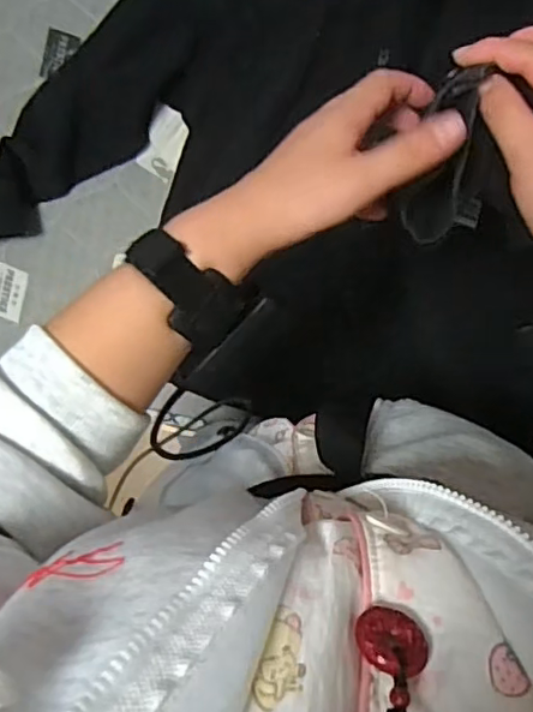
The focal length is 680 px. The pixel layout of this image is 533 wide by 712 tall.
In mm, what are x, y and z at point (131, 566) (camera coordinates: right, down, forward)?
(-44, 67, 219)

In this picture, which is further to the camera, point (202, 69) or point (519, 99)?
point (202, 69)

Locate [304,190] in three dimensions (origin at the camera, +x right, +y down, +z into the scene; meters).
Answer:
(0.017, -0.081, 0.325)

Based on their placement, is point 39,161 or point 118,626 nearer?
point 118,626

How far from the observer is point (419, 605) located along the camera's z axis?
21.3 cm

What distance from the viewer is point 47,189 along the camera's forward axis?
2.726ft

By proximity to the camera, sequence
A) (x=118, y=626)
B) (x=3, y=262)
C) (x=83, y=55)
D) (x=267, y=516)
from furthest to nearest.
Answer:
(x=3, y=262)
(x=83, y=55)
(x=267, y=516)
(x=118, y=626)

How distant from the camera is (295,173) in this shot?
32.6cm

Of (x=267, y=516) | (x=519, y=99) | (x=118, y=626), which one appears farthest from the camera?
(x=519, y=99)

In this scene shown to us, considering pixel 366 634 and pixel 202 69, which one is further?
pixel 202 69

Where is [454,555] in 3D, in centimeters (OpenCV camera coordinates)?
(5.9, 6.3, 22.5)

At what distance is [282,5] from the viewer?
0.72 m

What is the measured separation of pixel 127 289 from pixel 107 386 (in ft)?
0.15

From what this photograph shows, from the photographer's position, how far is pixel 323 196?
32.6 cm

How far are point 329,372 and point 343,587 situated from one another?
1.955 ft

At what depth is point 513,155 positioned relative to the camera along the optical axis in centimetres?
33.6

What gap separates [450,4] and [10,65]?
55.7 cm

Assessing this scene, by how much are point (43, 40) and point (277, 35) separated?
1.112 ft

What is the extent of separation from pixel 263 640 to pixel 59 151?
0.75m

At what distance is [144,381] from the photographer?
32.1 cm

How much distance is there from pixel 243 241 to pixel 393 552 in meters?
0.16

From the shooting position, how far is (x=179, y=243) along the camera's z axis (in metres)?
0.32

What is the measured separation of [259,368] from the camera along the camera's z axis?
808 mm
